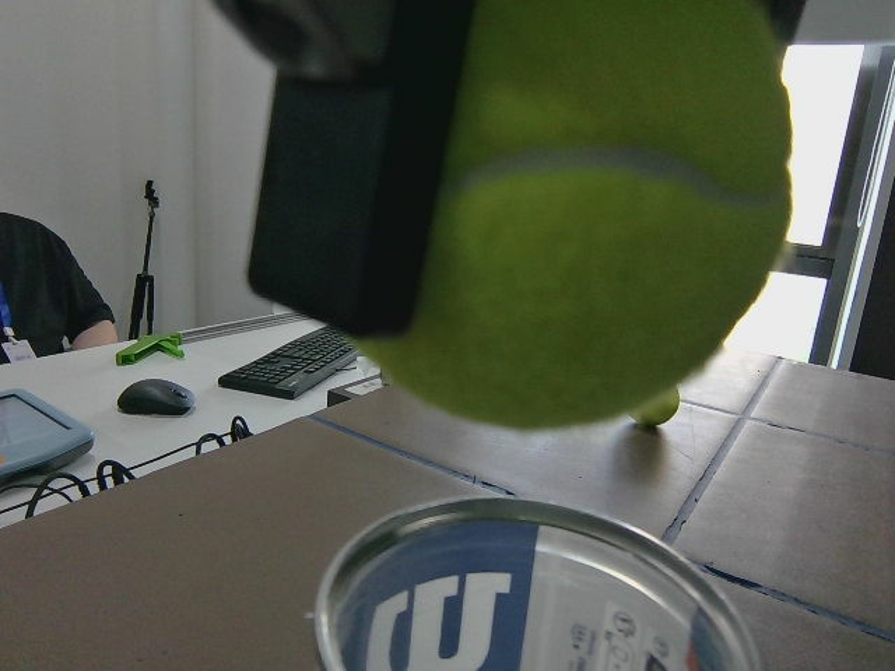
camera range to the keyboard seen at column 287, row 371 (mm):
1143
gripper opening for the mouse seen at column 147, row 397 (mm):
54
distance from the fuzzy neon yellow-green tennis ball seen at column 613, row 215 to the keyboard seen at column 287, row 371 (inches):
43
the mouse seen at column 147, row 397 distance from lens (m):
0.96
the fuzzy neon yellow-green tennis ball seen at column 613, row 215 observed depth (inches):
4
